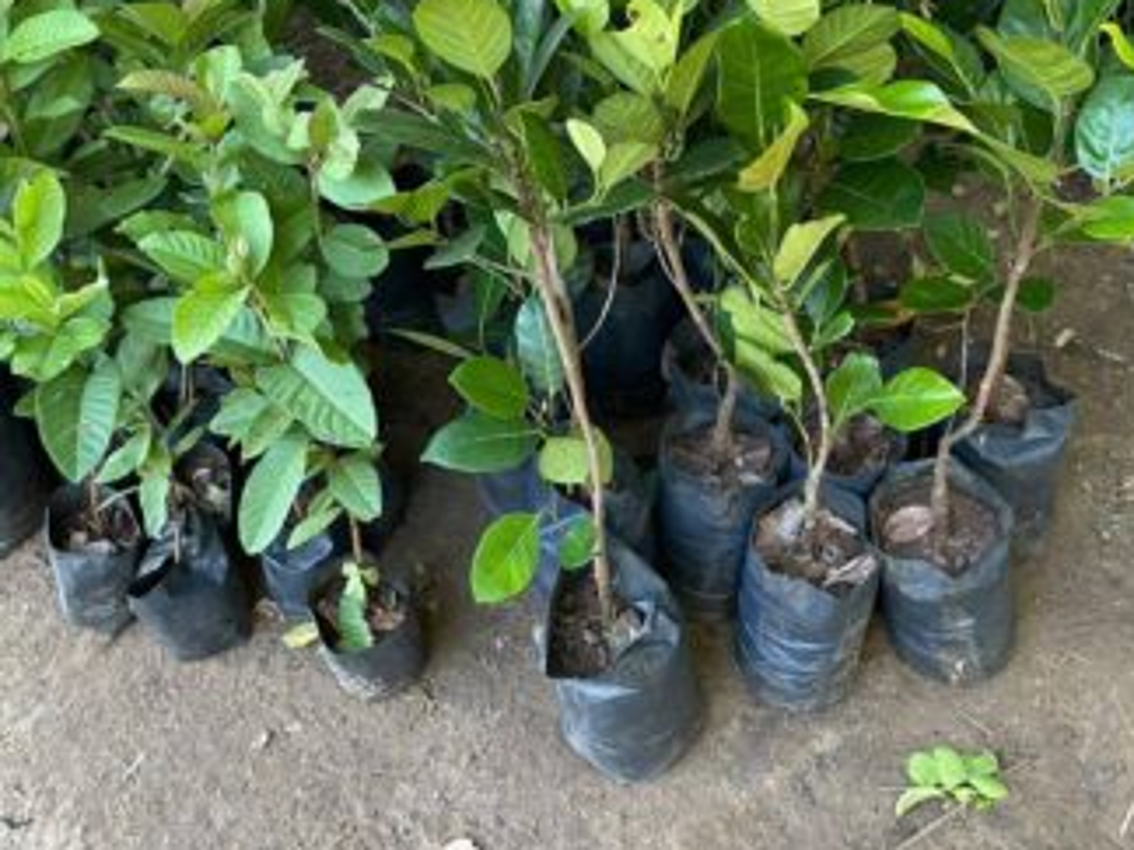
<question>What's the camera's distance to the black polybag at (631, 683) (meters)? Round it. Answer in JSON.</question>
<answer>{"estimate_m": 1.6}</answer>
<question>What's the camera's distance to the potted sapling at (813, 508) (meters)? Round it. Answer in JSON.</question>
<answer>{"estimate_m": 1.6}</answer>
<question>What's the camera's distance to the plant stem at (575, 393) (meters)? Round it. Answer in JSON.</question>
<answer>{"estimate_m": 1.5}</answer>
<question>What's the camera's distance to the small weed seedling (meters)? Round it. Answer in JSON.</question>
<answer>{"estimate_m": 1.6}</answer>
<question>Wider than 0.2 metres? I mean the black polybag at (631, 683). Answer in JSON.</question>
<answer>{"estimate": false}</answer>
<question>I'm wondering whether the potted sapling at (813, 508) is less wide than 0.11 metres. Answer in JSON.</question>
<answer>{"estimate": false}</answer>
<question>Is the plant stem at (575, 393)'s width under 0.02 metres? Answer in JSON.</question>
<answer>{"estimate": true}</answer>
